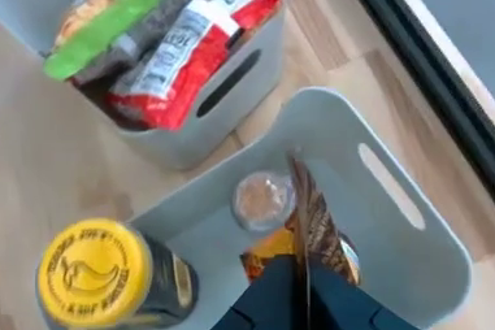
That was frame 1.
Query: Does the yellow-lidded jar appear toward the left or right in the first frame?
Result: left
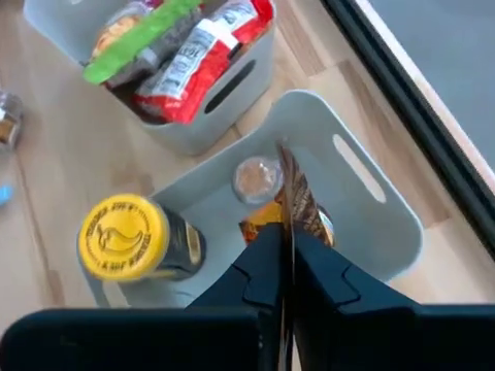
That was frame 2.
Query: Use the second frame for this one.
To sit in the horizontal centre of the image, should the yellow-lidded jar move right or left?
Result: right
